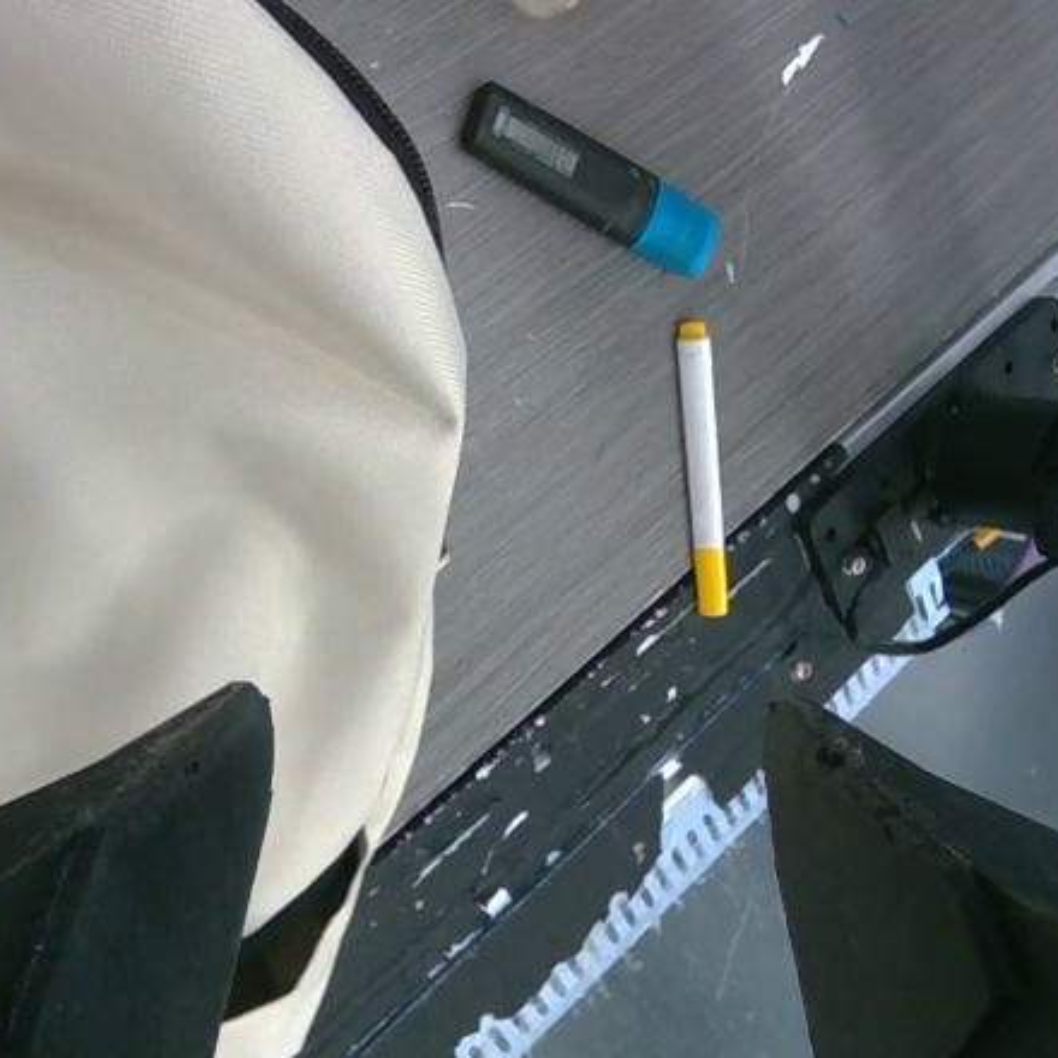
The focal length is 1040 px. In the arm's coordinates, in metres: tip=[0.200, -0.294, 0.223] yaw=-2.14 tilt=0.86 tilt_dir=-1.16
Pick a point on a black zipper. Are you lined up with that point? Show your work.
Black zipper: at (364, 97)
Going straight down, the gripper lands at: (304, 606)
Gap right in the picture ≈ 0.000 m
Gap up in the picture ≈ 0.093 m
Picture right, in the arm's axes = (cos(yaw), sin(yaw)) = (cos(-2.14), sin(-2.14)) = (-0.539, -0.842)
Picture up, in the arm's axes = (-sin(yaw), cos(yaw)) = (0.842, -0.539)
Move = gap right · picture right + gap up · picture up = 0.000 · (-0.539, -0.842) + 0.093 · (0.842, -0.539) = (0.078, -0.050) m
New position = tip + move = (0.200, -0.294) + (0.078, -0.050) = (0.278, -0.344) m
Distance to move = √(0.078² + (-0.050)²) = 0.093 m
Lined up (within 0.02 m)? 0.093 ≥ 0.02, so no
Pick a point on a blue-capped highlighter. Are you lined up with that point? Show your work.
Blue-capped highlighter: at (520, 138)
Going straight down, the gripper lands at: (304, 606)
Gap right in the picture ≈ 0.118 m
Gap up in the picture ≈ 0.127 m
Picture right, in the arm's axes = (cos(yaw), sin(yaw)) = (cos(-2.14), sin(-2.14)) = (-0.539, -0.842)
Picture up, in the arm's axes = (-sin(yaw), cos(yaw)) = (0.842, -0.539)
Move = gap right · picture right + gap up · picture up = 0.118 · (-0.539, -0.842) + 0.127 · (0.842, -0.539) = (0.043, -0.168) m
New position = tip + move = (0.200, -0.294) + (0.043, -0.168) = (0.243, -0.462) m
Distance to move = √(0.043² + (-0.168)²) = 0.173 m
Lined up (within 0.02 m)? 0.173 ≥ 0.02, so no
